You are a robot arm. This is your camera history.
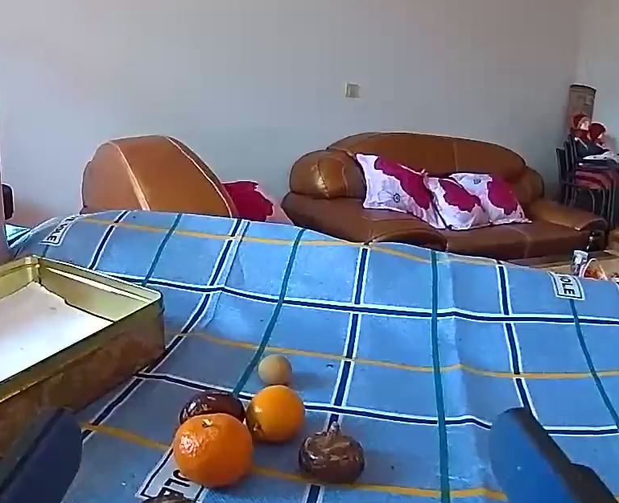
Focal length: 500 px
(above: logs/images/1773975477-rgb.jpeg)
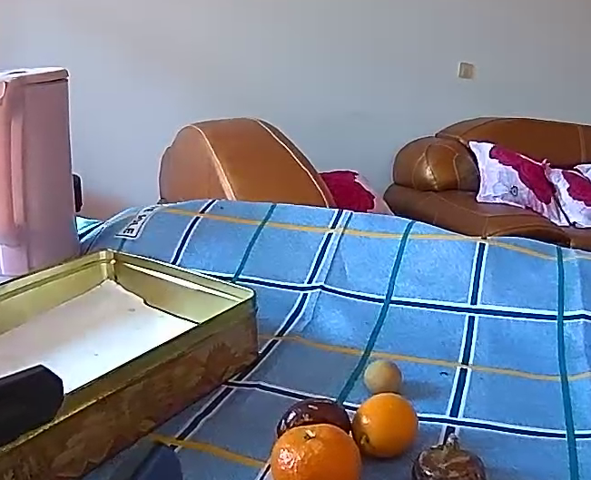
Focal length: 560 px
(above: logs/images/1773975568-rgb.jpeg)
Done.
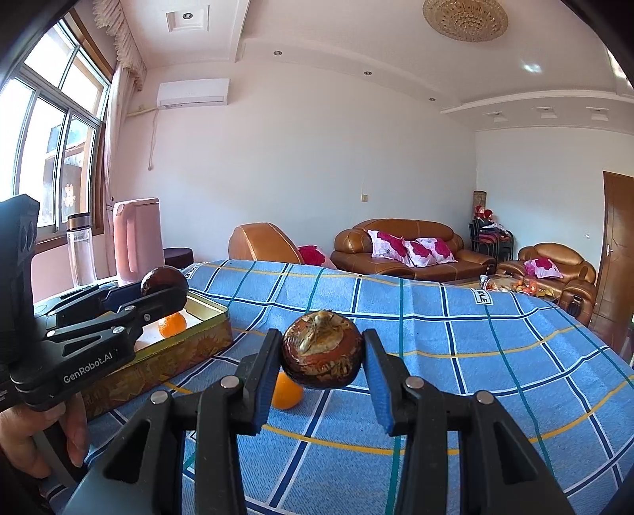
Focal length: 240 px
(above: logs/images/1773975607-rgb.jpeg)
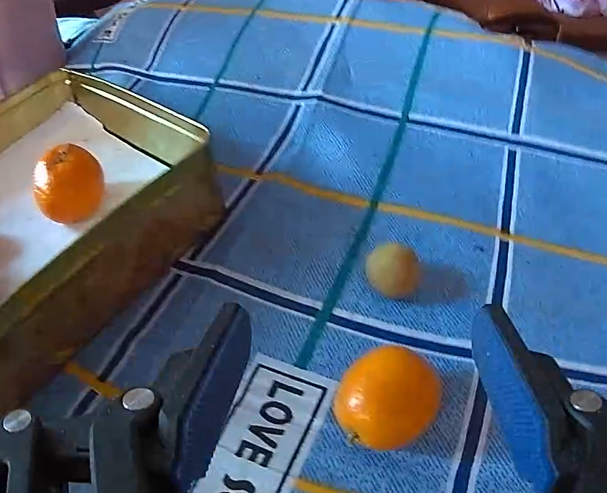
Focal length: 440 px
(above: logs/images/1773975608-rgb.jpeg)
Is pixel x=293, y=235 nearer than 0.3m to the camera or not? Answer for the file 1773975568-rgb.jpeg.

No

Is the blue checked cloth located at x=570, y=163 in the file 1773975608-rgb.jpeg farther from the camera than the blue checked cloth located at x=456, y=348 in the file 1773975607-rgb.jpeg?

No

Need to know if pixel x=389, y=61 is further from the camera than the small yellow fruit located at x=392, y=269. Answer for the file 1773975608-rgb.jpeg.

Yes

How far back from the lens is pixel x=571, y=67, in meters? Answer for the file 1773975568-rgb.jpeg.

3.10m

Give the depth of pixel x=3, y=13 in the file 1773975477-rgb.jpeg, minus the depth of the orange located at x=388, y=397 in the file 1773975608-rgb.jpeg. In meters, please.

1.82m

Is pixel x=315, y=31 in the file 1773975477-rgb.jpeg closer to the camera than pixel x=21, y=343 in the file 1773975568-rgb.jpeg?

No

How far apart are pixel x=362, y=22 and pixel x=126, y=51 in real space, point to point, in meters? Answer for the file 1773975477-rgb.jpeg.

1.49m

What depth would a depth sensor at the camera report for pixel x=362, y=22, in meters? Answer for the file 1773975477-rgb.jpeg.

2.94m

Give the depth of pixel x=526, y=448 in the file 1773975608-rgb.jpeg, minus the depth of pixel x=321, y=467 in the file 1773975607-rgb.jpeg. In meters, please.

-0.07m

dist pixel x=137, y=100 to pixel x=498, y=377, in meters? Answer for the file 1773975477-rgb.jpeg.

2.50m

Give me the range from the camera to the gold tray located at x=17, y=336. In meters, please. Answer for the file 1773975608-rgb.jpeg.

0.15m

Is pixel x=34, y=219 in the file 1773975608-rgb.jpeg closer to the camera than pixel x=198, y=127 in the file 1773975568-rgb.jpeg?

Yes

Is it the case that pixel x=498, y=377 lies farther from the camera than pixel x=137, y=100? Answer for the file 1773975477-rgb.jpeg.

No

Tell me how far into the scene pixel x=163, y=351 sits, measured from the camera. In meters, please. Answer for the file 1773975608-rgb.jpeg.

0.19m

